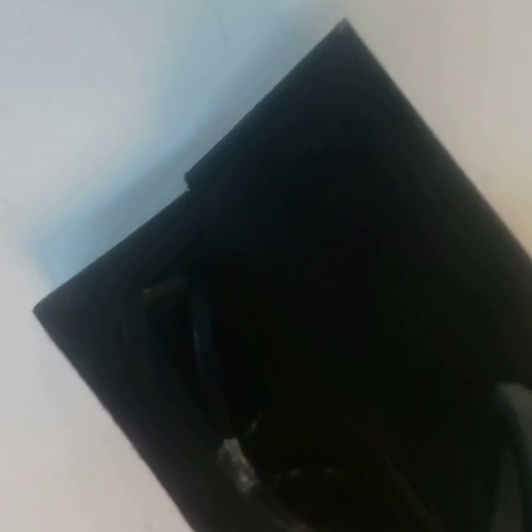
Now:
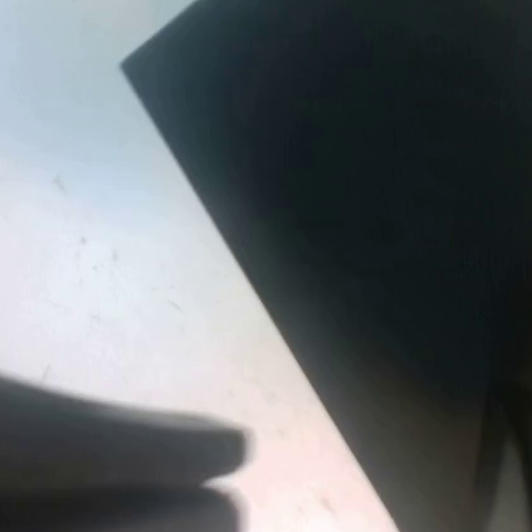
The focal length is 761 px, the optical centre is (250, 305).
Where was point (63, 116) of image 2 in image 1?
out of view
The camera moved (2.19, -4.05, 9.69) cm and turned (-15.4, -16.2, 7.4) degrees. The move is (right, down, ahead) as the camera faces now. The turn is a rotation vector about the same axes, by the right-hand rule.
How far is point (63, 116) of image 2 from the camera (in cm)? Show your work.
Match in image 1: out of view, so can't triangulate
Depth by eye ~ 19.5 cm
